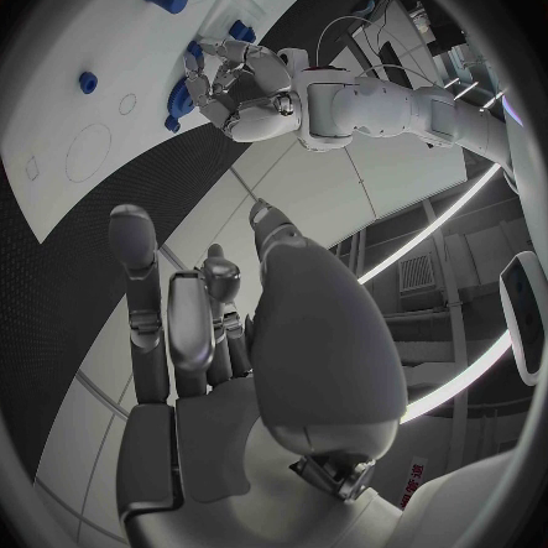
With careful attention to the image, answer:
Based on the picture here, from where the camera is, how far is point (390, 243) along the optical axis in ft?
9.919

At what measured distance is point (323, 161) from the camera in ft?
4.168

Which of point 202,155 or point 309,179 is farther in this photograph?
point 309,179

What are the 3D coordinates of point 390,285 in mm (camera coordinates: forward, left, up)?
(2729, -2202, -157)

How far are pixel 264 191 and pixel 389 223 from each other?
123.81 inches

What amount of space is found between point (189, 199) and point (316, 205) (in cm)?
109.8

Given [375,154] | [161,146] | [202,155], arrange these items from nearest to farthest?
[161,146] → [202,155] → [375,154]

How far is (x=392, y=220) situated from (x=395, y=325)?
2.111 metres

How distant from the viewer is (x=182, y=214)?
75.8 cm

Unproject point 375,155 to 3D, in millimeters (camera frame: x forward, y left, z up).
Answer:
(1130, -862, 796)

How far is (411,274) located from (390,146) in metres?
1.742

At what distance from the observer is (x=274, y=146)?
4.187ft

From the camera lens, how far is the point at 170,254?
1119 mm

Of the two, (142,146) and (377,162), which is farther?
(377,162)

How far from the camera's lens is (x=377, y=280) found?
9.808 ft

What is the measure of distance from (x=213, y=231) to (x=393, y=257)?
6.252 feet

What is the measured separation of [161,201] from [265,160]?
1136 millimetres

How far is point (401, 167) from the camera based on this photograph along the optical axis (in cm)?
110.4

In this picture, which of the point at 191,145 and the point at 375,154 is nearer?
the point at 191,145

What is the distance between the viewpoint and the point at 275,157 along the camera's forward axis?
1312 millimetres

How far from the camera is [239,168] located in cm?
136.2

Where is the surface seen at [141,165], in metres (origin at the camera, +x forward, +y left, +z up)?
(0.212, 0.231, 0.158)

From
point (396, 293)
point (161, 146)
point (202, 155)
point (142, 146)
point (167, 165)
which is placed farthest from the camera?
point (396, 293)
